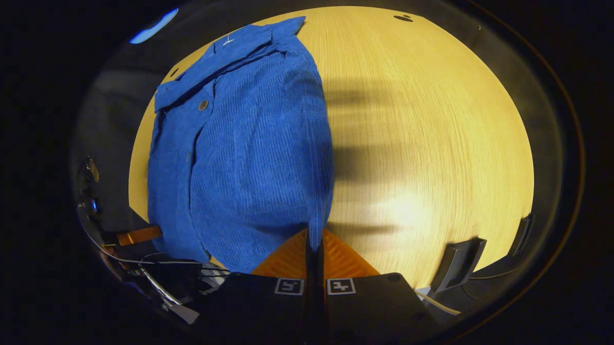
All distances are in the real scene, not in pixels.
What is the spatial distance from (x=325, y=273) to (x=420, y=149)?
0.495 ft

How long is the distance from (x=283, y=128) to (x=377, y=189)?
11.8cm

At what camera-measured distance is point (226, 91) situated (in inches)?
7.99

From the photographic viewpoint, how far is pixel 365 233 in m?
0.143

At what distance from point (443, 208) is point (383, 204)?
6.8cm

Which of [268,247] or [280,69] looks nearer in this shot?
[268,247]

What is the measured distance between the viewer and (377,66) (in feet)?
0.529

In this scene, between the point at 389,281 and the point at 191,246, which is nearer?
the point at 389,281

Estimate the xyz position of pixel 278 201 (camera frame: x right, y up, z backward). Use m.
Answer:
(-0.027, -0.031, -0.149)

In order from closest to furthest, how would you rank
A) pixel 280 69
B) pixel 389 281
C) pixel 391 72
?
pixel 389 281, pixel 391 72, pixel 280 69

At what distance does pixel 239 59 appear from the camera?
0.687 ft

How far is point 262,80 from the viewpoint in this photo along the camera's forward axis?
0.187 m

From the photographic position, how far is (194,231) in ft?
0.539

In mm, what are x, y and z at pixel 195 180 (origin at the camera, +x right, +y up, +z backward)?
(-137, -12, -167)

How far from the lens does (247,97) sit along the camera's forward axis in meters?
0.187

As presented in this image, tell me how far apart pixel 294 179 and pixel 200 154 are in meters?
0.133

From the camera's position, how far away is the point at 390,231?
0.445ft

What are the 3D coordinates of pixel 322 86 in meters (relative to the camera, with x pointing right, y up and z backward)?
(0.017, 0.114, -0.167)

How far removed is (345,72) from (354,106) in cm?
6.6

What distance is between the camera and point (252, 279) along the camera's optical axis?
6.5 cm

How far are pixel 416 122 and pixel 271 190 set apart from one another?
0.556 ft

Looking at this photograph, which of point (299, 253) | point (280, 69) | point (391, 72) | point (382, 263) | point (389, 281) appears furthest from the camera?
point (280, 69)

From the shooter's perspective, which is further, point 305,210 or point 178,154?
point 178,154
